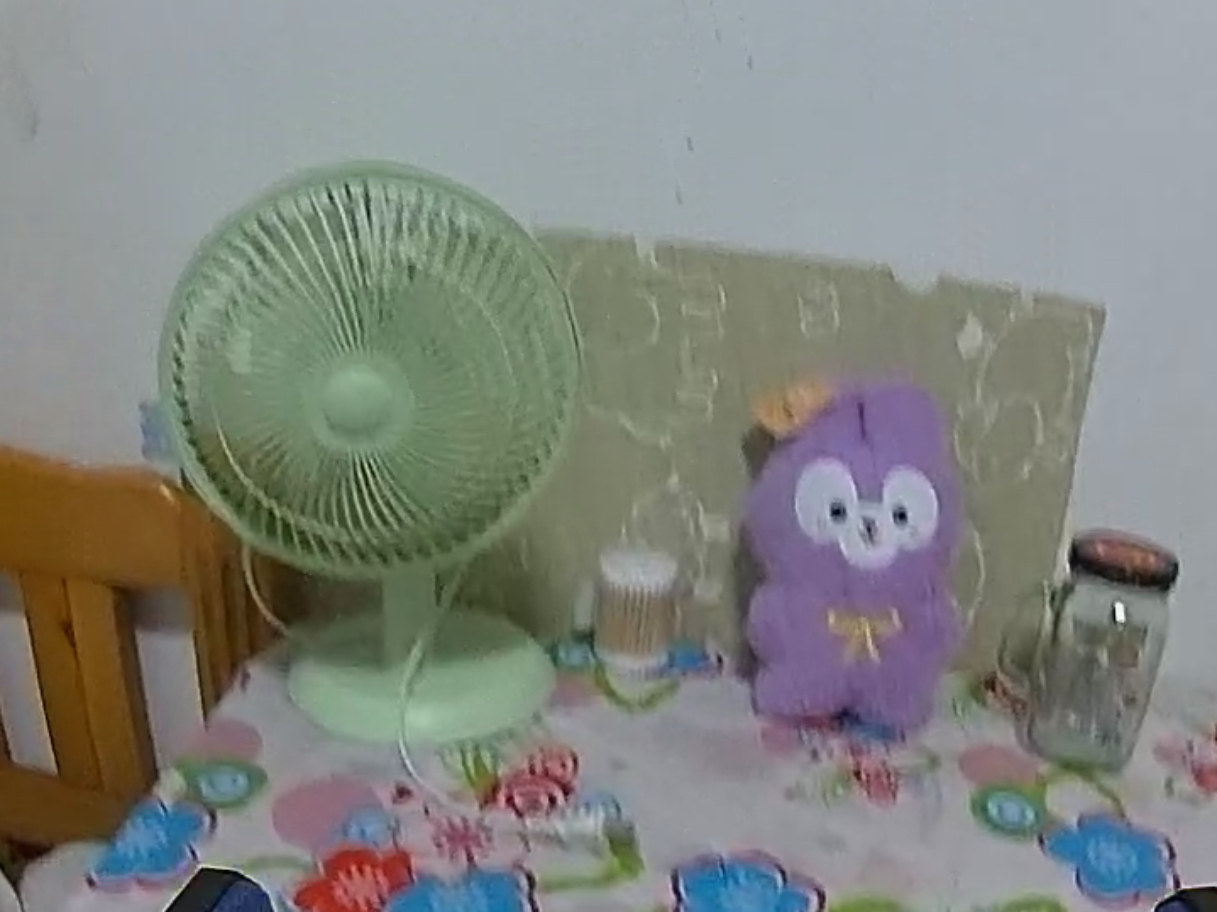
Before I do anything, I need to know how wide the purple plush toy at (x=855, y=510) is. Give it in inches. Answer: Roughly 5.0 inches.
